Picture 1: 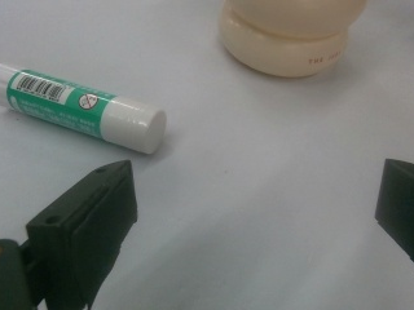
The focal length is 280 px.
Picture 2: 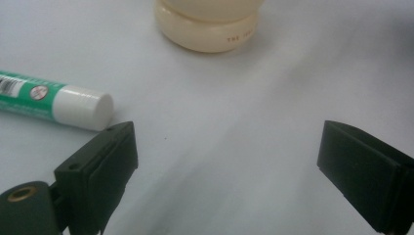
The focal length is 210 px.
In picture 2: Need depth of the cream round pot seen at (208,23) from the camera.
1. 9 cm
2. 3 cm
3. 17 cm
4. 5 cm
3. 17 cm

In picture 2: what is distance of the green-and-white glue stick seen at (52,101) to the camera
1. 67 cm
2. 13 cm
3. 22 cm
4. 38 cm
2. 13 cm

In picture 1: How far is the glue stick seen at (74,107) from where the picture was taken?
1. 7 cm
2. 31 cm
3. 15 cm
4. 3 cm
3. 15 cm

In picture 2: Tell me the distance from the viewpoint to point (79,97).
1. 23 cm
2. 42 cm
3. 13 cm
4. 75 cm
3. 13 cm

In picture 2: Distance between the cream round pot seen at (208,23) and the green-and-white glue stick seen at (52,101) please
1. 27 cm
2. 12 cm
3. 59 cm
2. 12 cm

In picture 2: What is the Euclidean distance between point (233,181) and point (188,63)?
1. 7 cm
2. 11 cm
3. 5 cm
2. 11 cm

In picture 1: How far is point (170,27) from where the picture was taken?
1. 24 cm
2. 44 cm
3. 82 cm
1. 24 cm

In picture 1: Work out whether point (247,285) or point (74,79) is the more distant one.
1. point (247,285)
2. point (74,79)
2. point (74,79)

